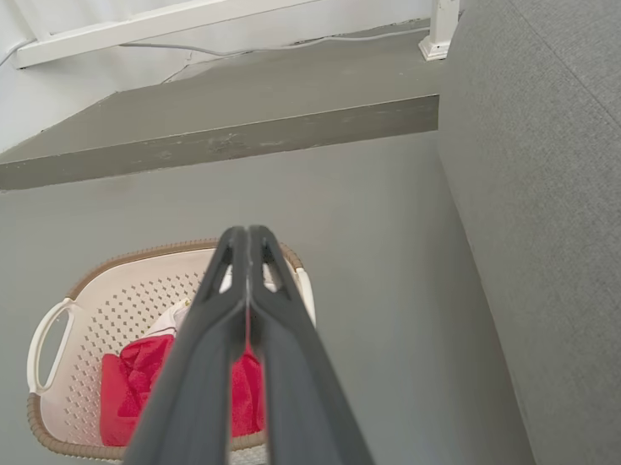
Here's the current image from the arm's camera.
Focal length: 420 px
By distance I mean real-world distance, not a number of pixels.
Input: Judging from the image, how far is point [473, 423] from point [549, 289]?
Output: Roughly 20.8 cm.
Input: between point [549, 289] and point [123, 307] which is further from camera
Output: Point [123, 307].
Input: What depth does the camera see point [566, 267] at?
Output: Roughly 28.7 cm.
Input: How distant is point [543, 306] from point [123, 307]?
Output: Roughly 44.1 cm.
Input: Compare the depth of point [543, 306] and point [372, 184]; which is closer to the camera?
Output: Point [543, 306].
